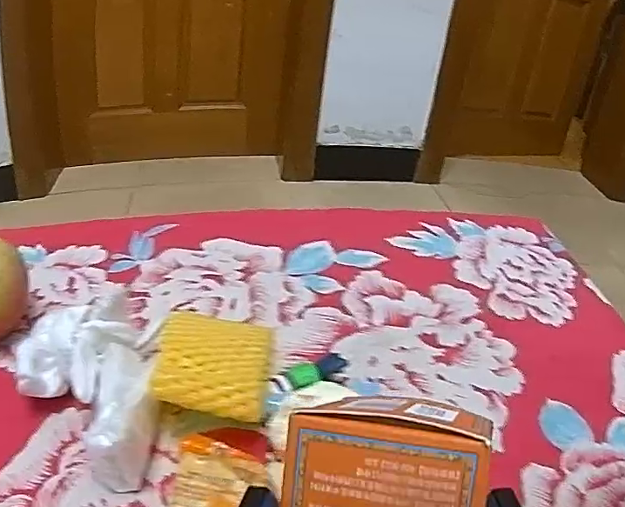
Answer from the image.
nearer to lens (the surface at (505,506) / the surface at (509,163)): the surface at (505,506)
the surface at (64,290) z distance from camera: 0.34 m
the surface at (442,330) z distance from camera: 0.33 m
camera-to-surface at (610,233) distance: 1.72 m
true distance the surface at (187,141) to the surface at (64,290): 1.55 m
